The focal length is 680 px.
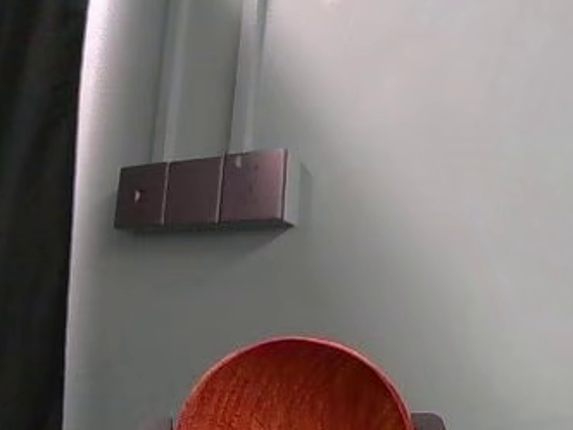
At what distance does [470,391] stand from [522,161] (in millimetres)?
235

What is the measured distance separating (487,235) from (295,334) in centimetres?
23.9

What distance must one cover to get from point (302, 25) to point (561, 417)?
53.6 cm

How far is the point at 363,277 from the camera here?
759 mm

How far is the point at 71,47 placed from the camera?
0.99 m

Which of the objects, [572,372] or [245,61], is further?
[245,61]

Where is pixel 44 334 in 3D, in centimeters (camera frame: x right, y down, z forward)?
(-31.1, 15.3, 85.8)

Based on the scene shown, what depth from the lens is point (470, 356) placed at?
2.259 feet

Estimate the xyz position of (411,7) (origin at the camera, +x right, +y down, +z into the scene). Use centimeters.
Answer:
(14.5, -24.2, 79.5)

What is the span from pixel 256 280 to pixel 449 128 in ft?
0.93

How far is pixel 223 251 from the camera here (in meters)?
0.86

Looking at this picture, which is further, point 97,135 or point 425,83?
point 97,135

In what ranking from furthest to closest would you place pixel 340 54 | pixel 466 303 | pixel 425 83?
1. pixel 340 54
2. pixel 425 83
3. pixel 466 303

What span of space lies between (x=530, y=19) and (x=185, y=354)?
0.56 metres

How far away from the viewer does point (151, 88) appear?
973 millimetres

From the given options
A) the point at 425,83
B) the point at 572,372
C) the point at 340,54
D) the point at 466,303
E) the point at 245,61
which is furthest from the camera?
the point at 245,61

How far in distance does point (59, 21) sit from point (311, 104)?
426 mm

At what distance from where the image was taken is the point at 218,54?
928 millimetres

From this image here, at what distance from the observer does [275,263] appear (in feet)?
2.68

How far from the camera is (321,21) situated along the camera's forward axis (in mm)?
853

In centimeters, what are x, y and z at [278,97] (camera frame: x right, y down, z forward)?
(-1.1, -15.0, 86.3)

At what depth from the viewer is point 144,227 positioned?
88.2 centimetres
